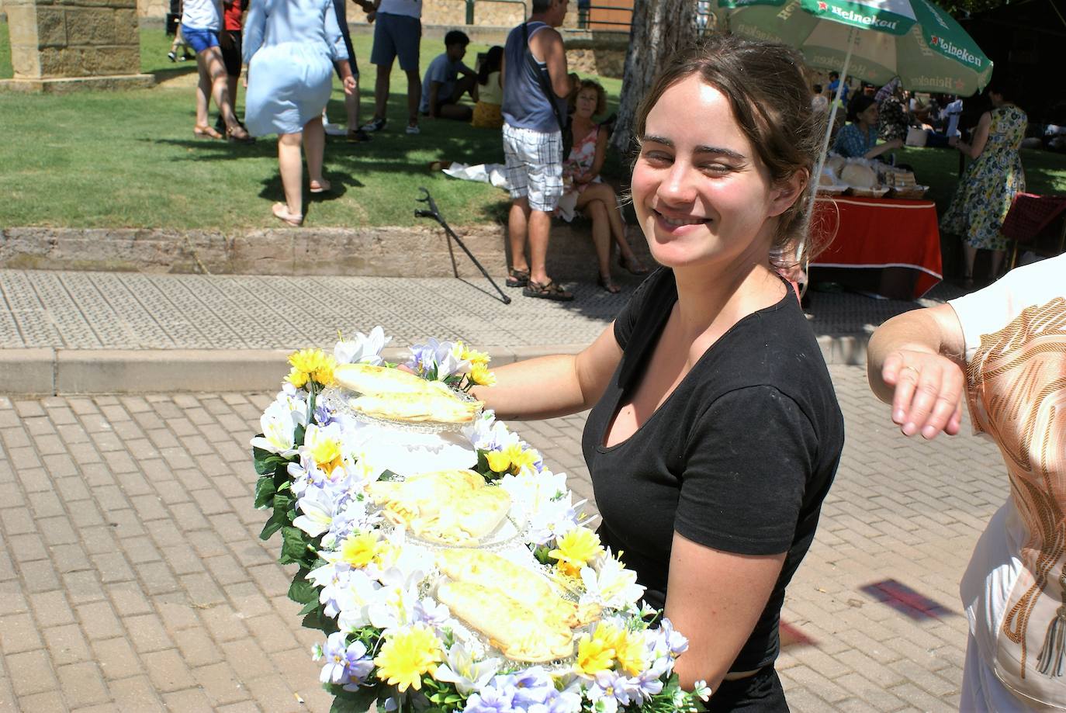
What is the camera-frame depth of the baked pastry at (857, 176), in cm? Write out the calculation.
Edge pixels: (840, 172), (878, 182)
Real span parallel to the image plane ≈ 38.6 cm
Span in the image = √((878 − 840)² + (182 − 172)²) = 39 px
Focal length ≈ 1010 px
Distance = focal length × real span / span in the image = 1010 × 38.6 / 39 = 999.6 cm
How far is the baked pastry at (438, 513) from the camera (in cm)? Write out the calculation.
Edge pixels: (371, 499), (511, 499)
Real span parallel to the image plane ≈ 25.5 cm
Span in the image = 511 − 371 = 140 px
Distance = focal length × real span / span in the image = 1010 × 25.5 / 140 = 184.0 cm
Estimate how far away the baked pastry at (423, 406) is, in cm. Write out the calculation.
Edge pixels: (349, 404), (482, 408)
Real span parallel to the image plane ≈ 28.2 cm
Span in the image = √((482 − 349)² + (408 − 404)²) = 133 px
Distance = focal length × real span / span in the image = 1010 × 28.2 / 133 = 214.2 cm
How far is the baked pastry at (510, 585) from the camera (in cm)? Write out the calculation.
Edge pixels: (438, 556), (576, 610)
Real span parallel to the image plane ≈ 24.7 cm
Span in the image = √((576 − 438)² + (610 − 556)²) = 148 px
Distance = focal length × real span / span in the image = 1010 × 24.7 / 148 = 168.6 cm
